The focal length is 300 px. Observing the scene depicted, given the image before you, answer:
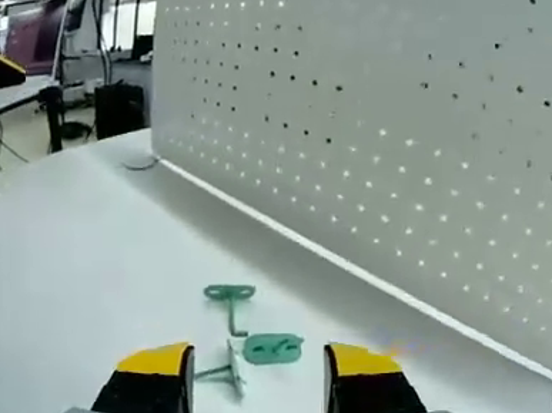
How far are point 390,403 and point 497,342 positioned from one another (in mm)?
274

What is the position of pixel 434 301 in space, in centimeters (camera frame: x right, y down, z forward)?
(16.0, 9.5, 26.3)

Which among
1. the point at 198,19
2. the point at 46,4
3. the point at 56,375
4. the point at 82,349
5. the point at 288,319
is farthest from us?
the point at 46,4

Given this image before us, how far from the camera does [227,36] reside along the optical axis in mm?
309

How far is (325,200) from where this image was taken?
0.308 m

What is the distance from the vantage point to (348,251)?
12.23 inches

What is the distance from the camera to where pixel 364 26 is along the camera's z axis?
8.60 inches

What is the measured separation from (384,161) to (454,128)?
71 millimetres

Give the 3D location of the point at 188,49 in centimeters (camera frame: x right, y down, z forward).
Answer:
(-11.4, -21.2, 35.3)

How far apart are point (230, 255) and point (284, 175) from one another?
10.4 cm

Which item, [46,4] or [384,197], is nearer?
[384,197]

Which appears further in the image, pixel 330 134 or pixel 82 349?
pixel 330 134

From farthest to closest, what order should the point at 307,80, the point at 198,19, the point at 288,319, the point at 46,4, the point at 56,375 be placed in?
1. the point at 46,4
2. the point at 198,19
3. the point at 307,80
4. the point at 288,319
5. the point at 56,375

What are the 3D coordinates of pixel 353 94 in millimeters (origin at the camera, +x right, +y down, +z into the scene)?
(70, -100, 251)

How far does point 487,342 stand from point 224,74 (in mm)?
420

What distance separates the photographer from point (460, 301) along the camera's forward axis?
0.245 meters

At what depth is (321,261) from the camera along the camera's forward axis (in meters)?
0.324

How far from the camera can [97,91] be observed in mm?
2140

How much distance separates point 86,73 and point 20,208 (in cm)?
486.4

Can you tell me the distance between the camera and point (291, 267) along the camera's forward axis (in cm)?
31.0

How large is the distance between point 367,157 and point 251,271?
0.513ft

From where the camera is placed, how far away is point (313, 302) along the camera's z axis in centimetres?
27.1

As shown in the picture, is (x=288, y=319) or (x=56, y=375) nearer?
(x=56, y=375)
